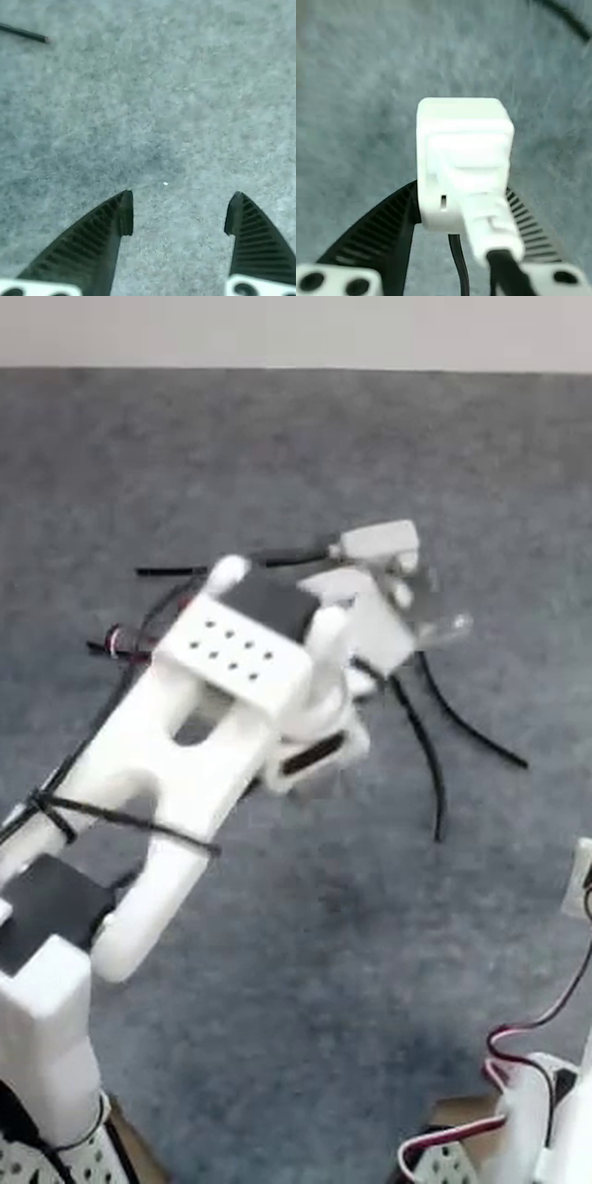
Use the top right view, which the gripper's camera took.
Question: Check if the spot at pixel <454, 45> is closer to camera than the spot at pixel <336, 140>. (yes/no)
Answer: yes

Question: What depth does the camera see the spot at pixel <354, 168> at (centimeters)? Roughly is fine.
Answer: 19 centimeters

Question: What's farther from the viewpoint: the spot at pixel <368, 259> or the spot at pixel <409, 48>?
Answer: the spot at pixel <409, 48>

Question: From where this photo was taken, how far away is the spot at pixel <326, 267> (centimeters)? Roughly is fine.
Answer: 8 centimeters

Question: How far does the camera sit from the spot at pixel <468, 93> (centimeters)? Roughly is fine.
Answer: 16 centimeters

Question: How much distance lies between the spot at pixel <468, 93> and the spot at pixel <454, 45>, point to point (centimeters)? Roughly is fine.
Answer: 3 centimeters

